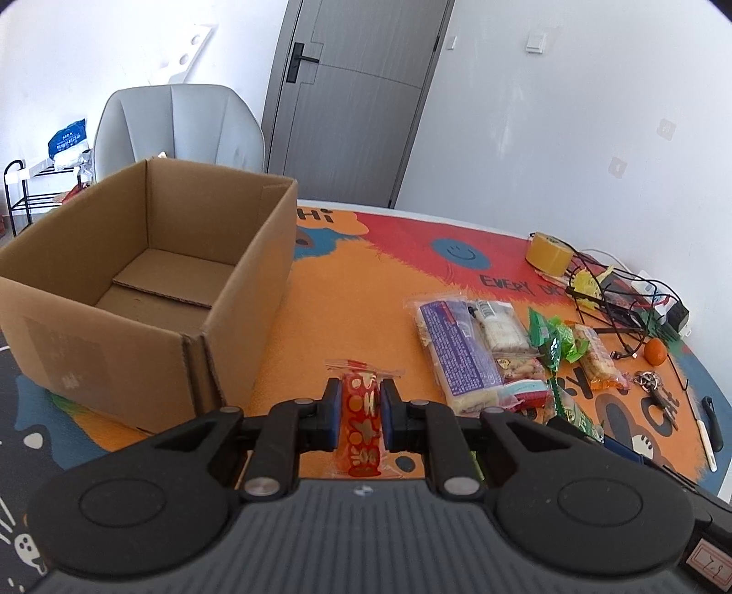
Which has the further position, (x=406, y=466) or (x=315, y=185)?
(x=315, y=185)

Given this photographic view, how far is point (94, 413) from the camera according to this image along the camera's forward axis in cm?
15.7

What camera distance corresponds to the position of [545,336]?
288 mm

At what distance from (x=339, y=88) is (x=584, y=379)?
5.836 feet

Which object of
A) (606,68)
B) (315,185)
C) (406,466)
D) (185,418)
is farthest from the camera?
(315,185)

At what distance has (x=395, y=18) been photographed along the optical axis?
1325mm

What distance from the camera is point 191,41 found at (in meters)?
1.123

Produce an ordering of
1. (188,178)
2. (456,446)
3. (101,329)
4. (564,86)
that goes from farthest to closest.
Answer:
(564,86) > (188,178) > (101,329) > (456,446)

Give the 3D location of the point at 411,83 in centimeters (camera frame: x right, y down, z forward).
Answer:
(27.3, -124.5, 159.9)

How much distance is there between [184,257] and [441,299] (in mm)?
249

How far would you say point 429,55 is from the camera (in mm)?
1501

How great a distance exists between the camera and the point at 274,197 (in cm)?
27.2

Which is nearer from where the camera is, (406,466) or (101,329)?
(101,329)

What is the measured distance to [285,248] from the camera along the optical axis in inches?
9.90

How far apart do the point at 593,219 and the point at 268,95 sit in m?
1.563

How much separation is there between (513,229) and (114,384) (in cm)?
121.1

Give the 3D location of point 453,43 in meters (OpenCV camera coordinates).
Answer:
(0.480, -1.389, 1.352)

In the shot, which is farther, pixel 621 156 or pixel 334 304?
pixel 621 156

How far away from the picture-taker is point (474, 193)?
130.9 centimetres

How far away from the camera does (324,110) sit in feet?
5.244

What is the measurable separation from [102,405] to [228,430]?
0.124 meters

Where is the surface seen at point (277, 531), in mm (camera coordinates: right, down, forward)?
(-14, 38, 47)

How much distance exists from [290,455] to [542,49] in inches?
54.45
